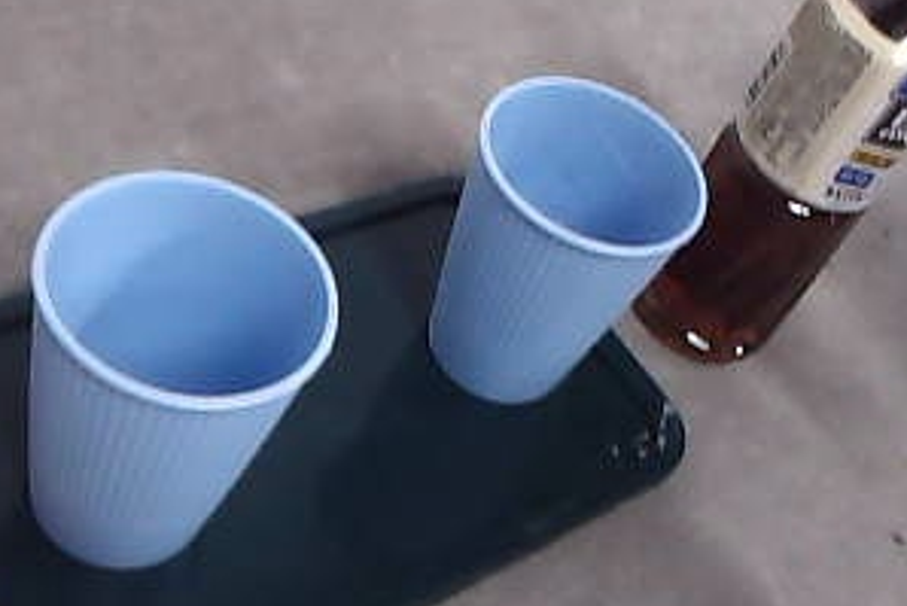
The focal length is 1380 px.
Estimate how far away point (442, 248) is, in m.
0.58
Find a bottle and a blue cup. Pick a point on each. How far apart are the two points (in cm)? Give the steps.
Bottle: at (881, 41), depth ≈ 46.1 cm
Blue cup: at (184, 293), depth ≈ 42.6 cm
Offset in the image plane ≈ 24.0 cm
Depth offset = 46.1 - 42.6 = 3.5 cm
Straight-line distance = √(offset in the image plane² + depth offset²) = √(24.0² + 3.5²) = 24.3 cm
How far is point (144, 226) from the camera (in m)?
0.41
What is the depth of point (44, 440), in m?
0.40
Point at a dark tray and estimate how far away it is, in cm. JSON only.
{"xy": [394, 485], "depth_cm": 49.2}
